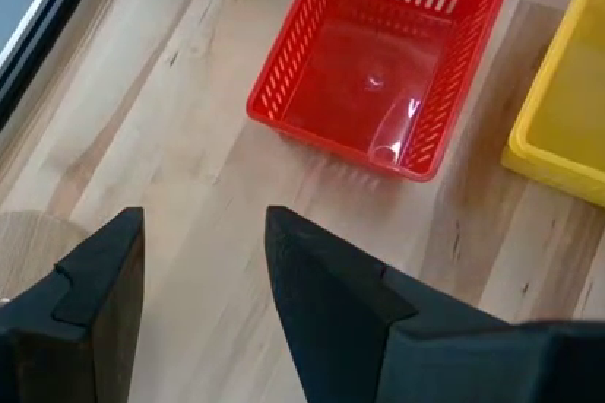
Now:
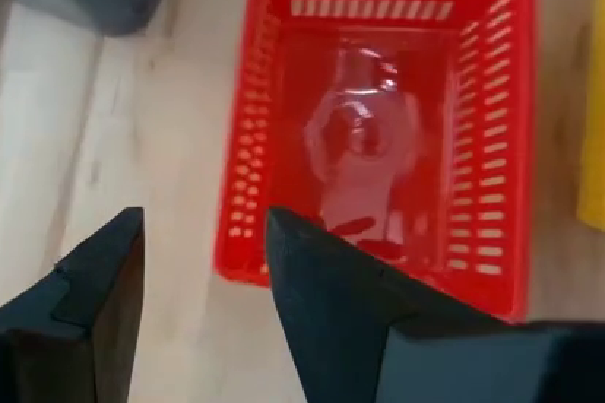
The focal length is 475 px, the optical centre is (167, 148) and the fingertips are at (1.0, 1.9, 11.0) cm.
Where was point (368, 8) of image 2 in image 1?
out of view
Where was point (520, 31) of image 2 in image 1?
[489, 16]
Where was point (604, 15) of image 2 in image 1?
[558, 34]
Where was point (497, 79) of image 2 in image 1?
[464, 54]
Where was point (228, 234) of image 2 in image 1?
[259, 97]
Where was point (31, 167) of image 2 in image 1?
[130, 42]
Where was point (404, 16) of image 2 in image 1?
[423, 3]
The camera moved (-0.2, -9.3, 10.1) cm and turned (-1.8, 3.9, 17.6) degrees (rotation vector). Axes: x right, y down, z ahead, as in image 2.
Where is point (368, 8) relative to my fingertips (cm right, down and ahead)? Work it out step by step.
Match in image 1: out of view, so can't triangulate
Depth ≈ 23.8 cm
Right of the camera ≈ 10.2 cm
Down from the camera ≈ -7.1 cm
From the fingertips = (right, down, depth) − fingertips = (10.2, -7.1, 23.8) − (1.0, 1.9, 11.0) = (9.2, -9.0, 12.8) cm
Between the fingers? no
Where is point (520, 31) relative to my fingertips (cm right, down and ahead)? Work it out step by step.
Match in image 1: (489, 16)
Lens distortion: small
With the camera's turn undone = (489, 16) rotated by (1.8, -3.9, -17.6) degrees = (393, -79)
Parallax in x = 393 − 520 = -127 px
Pixels from centre = 393 − 167 = 226 px
Depth = (focal length × move right − pixels from centre × move ahead) / parallax = (475 × (-0.2) − 226 × 10.1) / (-127) = (-95 − 2282.6) / (-127) = -2377.6 / (-127) = 18.7 cm
Right of the camera ≈ 14.1 cm
Down from the camera ≈ -4.7 cm
From the fingertips = (right, down, depth) − fingertips = (14.1, -4.7, 18.7) − (1.0, 1.9, 11.0) = (13.1, -6.6, 7.7) cm
Between the fingers? no
